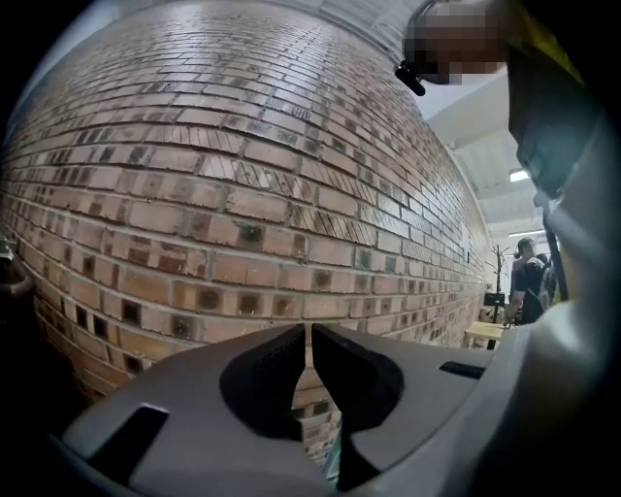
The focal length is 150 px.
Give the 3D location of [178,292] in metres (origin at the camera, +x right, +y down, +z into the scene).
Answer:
(-0.227, 0.076, 0.194)

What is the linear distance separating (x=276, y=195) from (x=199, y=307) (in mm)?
251

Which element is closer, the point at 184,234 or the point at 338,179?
the point at 184,234

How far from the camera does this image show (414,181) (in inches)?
20.43

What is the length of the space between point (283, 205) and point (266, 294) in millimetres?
176

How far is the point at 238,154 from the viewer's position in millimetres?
251

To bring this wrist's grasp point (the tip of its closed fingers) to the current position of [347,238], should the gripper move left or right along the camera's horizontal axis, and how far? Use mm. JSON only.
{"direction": "right", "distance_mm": 79}

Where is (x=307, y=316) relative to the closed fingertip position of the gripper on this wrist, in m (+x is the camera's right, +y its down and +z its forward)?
(-0.016, 0.088, 0.175)

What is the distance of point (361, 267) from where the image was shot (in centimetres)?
35.2

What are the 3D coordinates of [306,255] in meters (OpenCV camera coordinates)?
(-0.010, 0.015, 0.294)

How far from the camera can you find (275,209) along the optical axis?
10.85 inches

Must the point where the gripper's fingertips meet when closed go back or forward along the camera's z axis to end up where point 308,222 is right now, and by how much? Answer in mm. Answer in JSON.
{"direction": "forward", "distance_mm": 191}

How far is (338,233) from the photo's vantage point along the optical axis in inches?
12.99

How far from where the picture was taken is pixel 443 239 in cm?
60.8

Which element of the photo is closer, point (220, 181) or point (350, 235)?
point (220, 181)

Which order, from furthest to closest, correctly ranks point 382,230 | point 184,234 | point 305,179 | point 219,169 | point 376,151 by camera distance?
point 376,151
point 382,230
point 305,179
point 219,169
point 184,234

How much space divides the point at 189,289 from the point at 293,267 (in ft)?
0.632

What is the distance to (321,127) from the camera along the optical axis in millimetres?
341

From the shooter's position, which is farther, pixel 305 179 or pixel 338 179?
pixel 338 179

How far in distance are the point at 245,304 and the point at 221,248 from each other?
10.8 centimetres

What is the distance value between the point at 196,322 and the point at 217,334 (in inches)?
1.69

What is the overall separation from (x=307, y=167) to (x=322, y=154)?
2.62 inches

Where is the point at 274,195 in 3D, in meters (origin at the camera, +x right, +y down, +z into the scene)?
(-0.073, -0.105, 0.276)

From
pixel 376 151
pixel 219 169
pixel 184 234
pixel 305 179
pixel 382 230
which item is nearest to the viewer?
pixel 184 234

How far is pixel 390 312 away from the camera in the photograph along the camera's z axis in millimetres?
388

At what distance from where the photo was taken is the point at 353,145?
0.383 metres

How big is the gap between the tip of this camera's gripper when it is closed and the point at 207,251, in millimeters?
222
